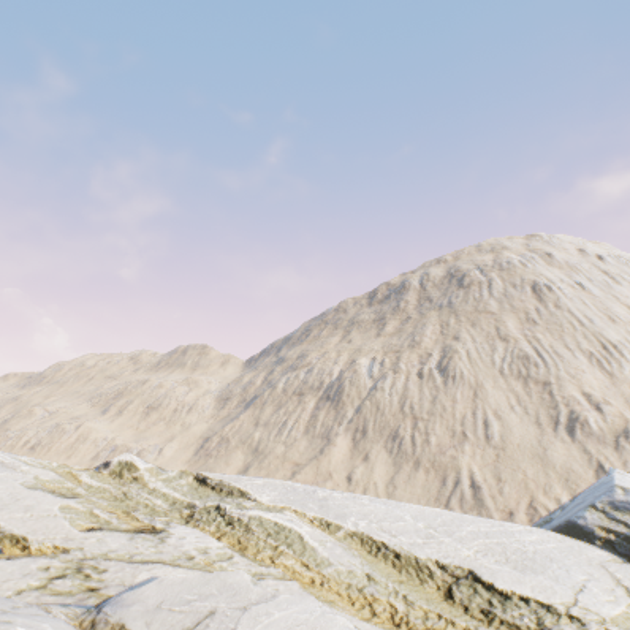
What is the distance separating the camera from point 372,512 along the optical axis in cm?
1485

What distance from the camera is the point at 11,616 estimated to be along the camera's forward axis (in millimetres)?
5752

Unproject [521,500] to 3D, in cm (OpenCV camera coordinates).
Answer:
(1548, 1449, 4088)

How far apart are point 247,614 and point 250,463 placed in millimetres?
51040

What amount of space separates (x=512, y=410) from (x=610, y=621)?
4246 centimetres

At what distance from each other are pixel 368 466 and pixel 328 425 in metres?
9.80

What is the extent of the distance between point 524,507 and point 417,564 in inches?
1230

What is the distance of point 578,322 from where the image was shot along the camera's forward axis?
64961mm

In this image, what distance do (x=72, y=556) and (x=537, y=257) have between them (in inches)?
3369

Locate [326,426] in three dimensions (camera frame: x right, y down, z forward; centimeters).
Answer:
(100, 1314, 5858)

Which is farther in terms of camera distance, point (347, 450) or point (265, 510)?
point (347, 450)

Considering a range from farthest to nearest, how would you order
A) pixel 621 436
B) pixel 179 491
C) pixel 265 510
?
pixel 621 436
pixel 179 491
pixel 265 510

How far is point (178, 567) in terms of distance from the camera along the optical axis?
10.3 metres

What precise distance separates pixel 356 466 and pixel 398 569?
38.3m

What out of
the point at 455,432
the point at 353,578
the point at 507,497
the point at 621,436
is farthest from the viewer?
the point at 455,432

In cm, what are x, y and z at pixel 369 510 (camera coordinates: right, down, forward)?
(149, 576, 1491)

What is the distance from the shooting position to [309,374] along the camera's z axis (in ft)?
238

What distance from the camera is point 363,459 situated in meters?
51.0

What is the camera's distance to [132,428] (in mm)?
74713

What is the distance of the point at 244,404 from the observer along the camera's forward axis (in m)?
75.8

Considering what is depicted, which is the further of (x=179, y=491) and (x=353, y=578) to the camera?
(x=179, y=491)

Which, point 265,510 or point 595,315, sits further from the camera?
point 595,315

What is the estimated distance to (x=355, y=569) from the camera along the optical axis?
1231 centimetres
